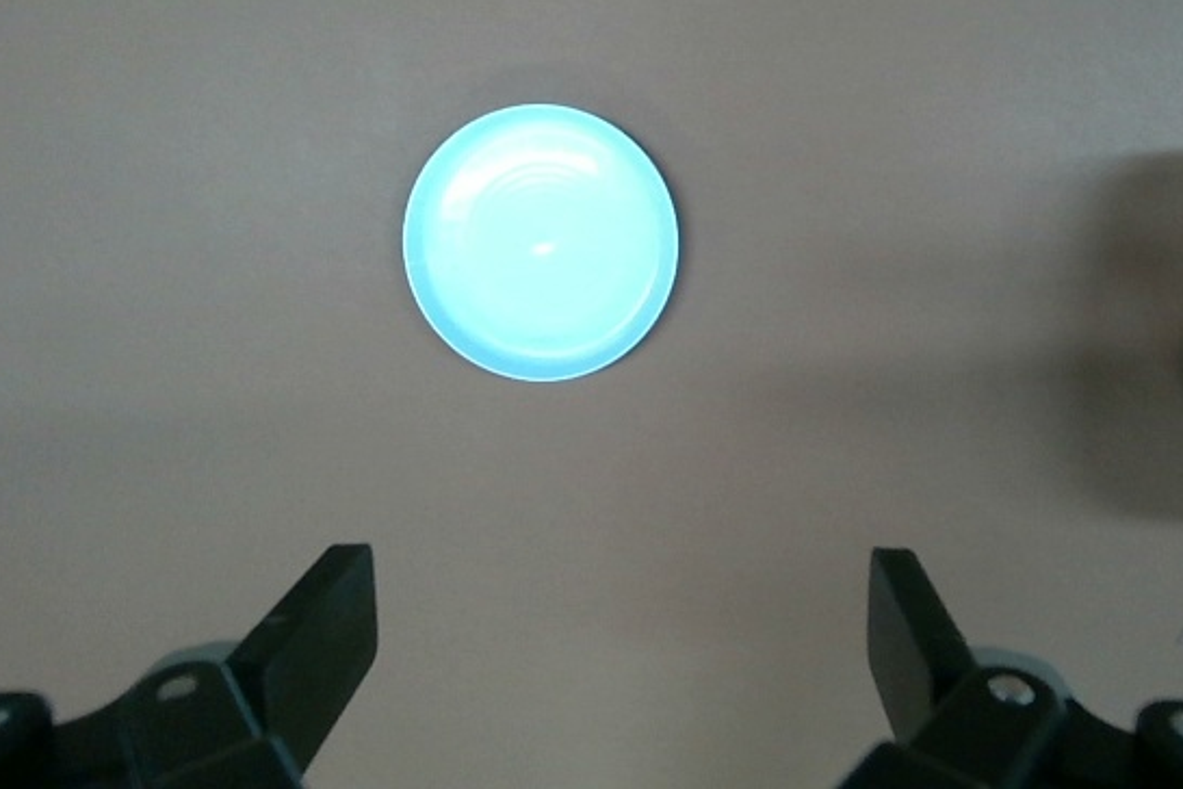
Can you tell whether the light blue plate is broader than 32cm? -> No
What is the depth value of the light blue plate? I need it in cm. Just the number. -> 57.8
